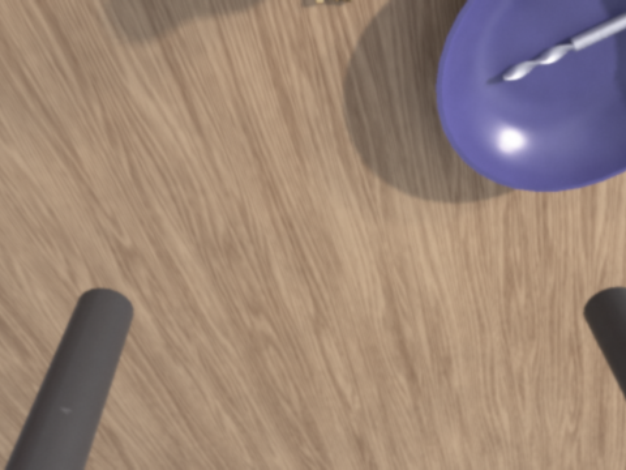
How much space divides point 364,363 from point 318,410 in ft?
0.25

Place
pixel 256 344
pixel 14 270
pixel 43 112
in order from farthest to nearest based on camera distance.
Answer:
pixel 256 344
pixel 14 270
pixel 43 112

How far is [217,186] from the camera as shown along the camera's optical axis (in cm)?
41.9

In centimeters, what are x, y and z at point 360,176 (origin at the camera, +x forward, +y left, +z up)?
(41.7, -3.2, 3.9)

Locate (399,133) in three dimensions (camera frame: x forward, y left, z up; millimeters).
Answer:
(397, -55, 64)

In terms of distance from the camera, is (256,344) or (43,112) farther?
(256,344)

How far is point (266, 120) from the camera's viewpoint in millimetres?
389

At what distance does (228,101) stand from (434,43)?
0.13 m

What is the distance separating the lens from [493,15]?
344 mm

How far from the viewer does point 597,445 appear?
62.2 centimetres

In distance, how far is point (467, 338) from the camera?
518 millimetres

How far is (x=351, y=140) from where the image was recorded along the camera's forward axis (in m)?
0.40

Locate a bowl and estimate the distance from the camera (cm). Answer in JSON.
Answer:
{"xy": [579, 92], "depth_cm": 37.7}

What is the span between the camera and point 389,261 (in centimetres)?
46.4

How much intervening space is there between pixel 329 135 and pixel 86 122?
0.15 m

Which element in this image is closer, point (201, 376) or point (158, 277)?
point (158, 277)

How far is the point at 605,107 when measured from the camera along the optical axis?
0.38m

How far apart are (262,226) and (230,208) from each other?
27 mm
